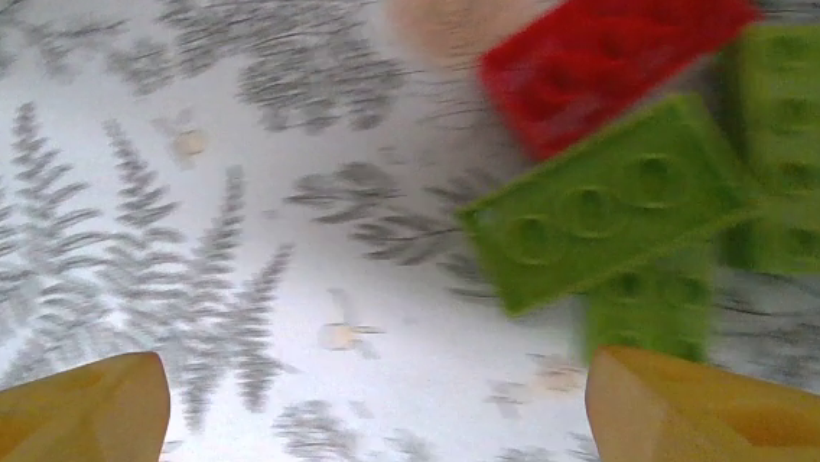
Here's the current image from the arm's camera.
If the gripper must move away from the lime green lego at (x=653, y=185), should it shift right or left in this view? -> left
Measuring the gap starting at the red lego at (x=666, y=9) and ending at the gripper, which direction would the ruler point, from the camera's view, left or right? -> left
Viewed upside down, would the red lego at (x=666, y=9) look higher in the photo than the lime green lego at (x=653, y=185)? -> no
